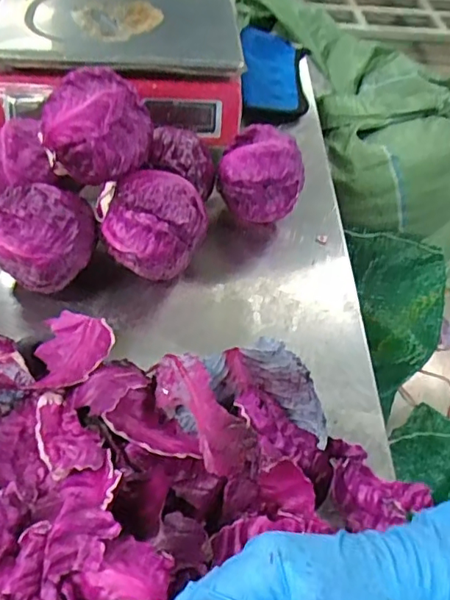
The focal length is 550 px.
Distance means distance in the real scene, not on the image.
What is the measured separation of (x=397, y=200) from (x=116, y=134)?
591mm

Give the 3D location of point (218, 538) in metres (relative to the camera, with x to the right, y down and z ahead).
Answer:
(-0.004, 0.161, 0.374)

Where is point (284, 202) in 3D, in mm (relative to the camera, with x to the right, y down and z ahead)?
(62, -101, 574)

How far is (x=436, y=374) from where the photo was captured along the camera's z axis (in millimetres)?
1458

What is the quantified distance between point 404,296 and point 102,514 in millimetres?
837

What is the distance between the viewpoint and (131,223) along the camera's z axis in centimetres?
48.7

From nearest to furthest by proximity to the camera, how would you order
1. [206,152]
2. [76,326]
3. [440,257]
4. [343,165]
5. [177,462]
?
[177,462]
[76,326]
[206,152]
[343,165]
[440,257]

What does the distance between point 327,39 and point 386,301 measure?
1.867ft

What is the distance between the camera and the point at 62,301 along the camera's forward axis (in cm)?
52.9

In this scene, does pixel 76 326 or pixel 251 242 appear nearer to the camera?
pixel 76 326

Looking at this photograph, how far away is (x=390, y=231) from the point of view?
0.99 meters

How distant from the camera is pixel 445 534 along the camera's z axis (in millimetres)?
254

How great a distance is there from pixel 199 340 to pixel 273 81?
0.44 meters

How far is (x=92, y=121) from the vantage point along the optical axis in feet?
1.56

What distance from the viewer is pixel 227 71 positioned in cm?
62.0

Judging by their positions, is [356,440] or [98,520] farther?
[356,440]

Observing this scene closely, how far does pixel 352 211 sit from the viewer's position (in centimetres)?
92.6

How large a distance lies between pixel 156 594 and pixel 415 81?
3.337 feet

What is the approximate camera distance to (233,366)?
1.514 ft

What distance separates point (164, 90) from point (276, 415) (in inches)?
15.83

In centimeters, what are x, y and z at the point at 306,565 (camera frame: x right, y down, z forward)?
(3.4, 11.1, 23.1)

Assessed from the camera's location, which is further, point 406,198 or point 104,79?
point 406,198

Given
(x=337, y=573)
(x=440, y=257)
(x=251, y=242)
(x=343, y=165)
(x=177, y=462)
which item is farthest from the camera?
(x=440, y=257)
